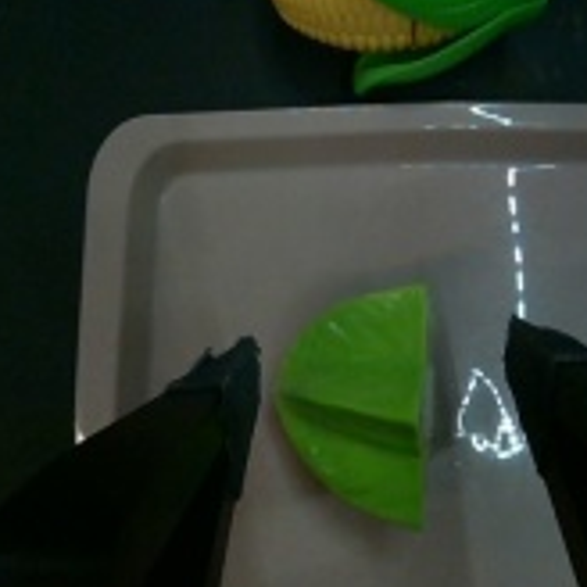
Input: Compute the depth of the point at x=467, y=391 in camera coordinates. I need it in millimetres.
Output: That's 176 mm.
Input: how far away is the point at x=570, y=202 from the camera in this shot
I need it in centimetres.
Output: It's roughly 18 cm from the lens.
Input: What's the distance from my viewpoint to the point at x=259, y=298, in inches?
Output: It's 7 in away.
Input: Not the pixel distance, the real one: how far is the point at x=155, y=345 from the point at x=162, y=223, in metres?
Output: Best guess: 0.03 m.
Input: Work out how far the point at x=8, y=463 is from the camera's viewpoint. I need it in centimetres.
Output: The point at x=8, y=463 sits about 19 cm away.
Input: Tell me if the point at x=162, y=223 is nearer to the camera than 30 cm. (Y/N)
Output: Y
